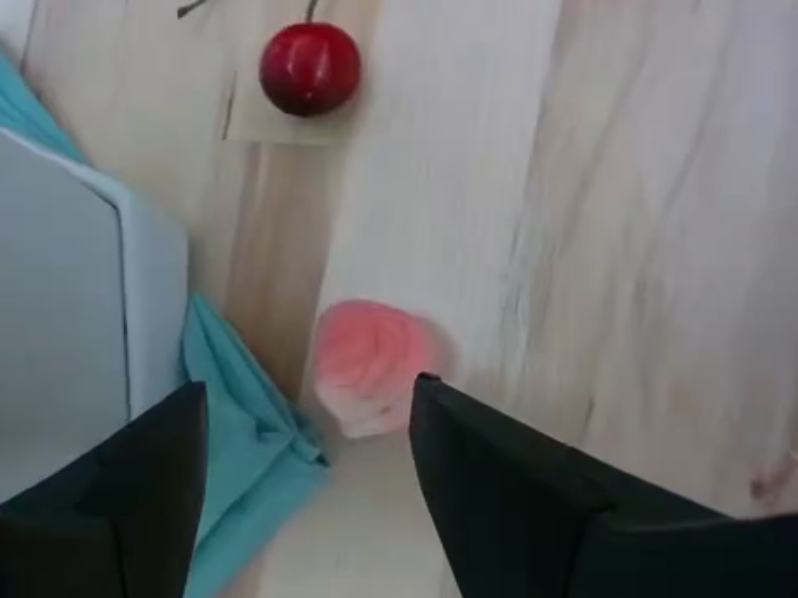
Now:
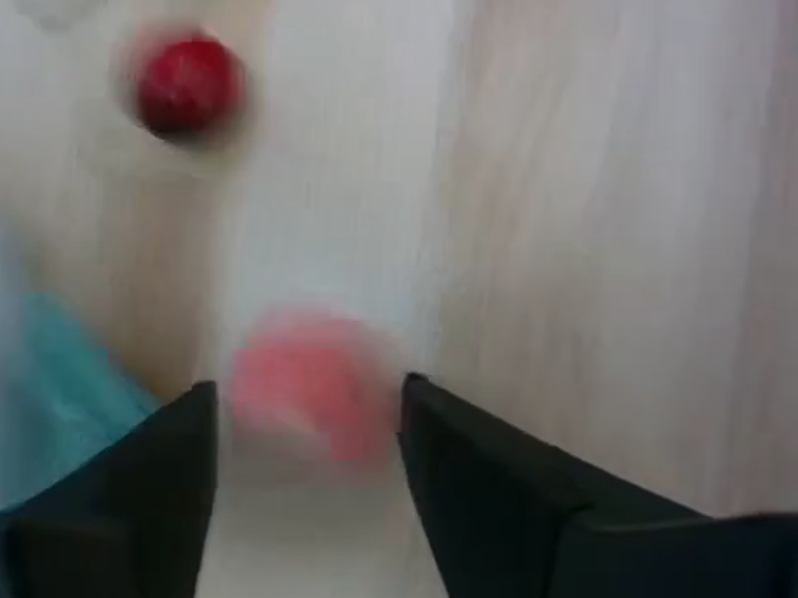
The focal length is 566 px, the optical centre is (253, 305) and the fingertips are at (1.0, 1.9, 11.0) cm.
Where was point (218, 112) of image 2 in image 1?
[339, 95]
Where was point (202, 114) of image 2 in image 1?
[329, 94]
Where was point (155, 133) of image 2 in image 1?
[286, 112]
